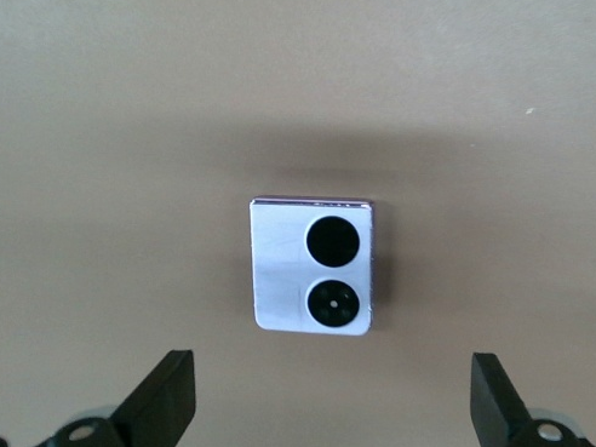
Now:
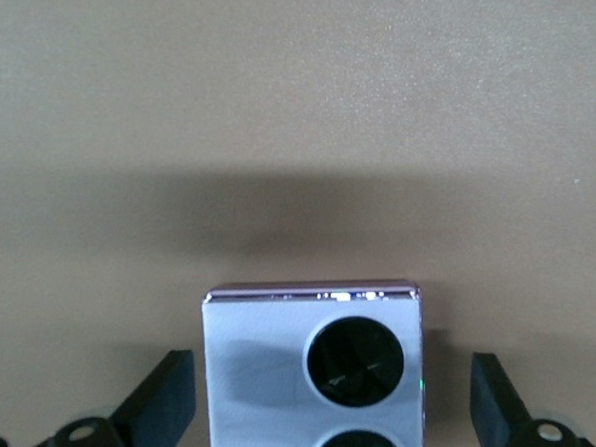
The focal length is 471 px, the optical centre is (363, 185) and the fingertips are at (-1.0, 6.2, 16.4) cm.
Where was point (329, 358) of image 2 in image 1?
[318, 239]
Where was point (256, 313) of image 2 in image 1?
[279, 210]
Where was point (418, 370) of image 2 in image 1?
[368, 249]
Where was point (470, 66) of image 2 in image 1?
[410, 57]
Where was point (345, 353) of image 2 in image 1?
[327, 236]
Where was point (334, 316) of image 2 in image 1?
[322, 215]
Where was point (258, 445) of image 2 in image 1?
[279, 284]
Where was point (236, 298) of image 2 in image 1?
[269, 202]
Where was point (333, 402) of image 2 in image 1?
[320, 263]
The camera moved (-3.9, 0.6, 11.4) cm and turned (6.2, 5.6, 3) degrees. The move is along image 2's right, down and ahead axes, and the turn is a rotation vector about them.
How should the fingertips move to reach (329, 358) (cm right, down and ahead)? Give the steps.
Same point in image 1: (318, 239)
Lens distortion: small
With the camera's turn undone = (318, 239) rotated by (-6.2, -5.6, -3) degrees = (274, 296)
Shift in y = 296 − 358 = -62 px
Pixels from centre = 296 − 185 = 111 px
Depth = (focal length × move down − pixels from centre × move ahead) / shift = (471 × 0.6 − 111 × 11.4) / (-62) = (282.6 − 1265.4) / (-62) = -982.8 / (-62) = 15.9 cm
Right of the camera = (x − centre x) × depth / focal length = (329 − 363) × 15.9 / 471 = -1.1 cm
Down from the camera = (y − centre y) × depth / focal length = (358 − 185) × 15.9 / 471 = 5.8 cm
From the fingertips = (right, down, depth) − fingertips = (-1.1, 5.8, 15.9) − (-1.0, 6.2, 16.4) = (-0.1, -0.4, -0.5) cm
Would the fingertips close on that exact spot? yes
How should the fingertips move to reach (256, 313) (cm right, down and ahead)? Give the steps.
Same point in image 1: (279, 210)
Lens distortion: small
With the camera's turn undone = (279, 210) rotated by (-6.2, -5.6, -3) degrees = (232, 269)
Shift in y = 269 − 313 = -44 px
Pixels from centre = 269 − 185 = 84 px
Depth = (focal length × move down − pixels from centre × move ahead) / shift = (471 × 0.6 − 84 × 11.4) / (-44) = (282.6 − 957.6) / (-44) = -675 / (-44) = 15.3 cm
Right of the camera = (x − centre x) × depth / focal length = (256 − 363) × 15.3 / 471 = -3.5 cm
Down from the camera = (y − centre y) × depth / focal length = (313 − 185) × 15.3 / 471 = 4.2 cm
From the fingertips = (right, down, depth) − fingertips = (-3.5, 4.2, 15.3) − (-1.0, 6.2, 16.4) = (-2.5, -2.0, -1.1) cm
Would the fingertips close on that exact spot? no
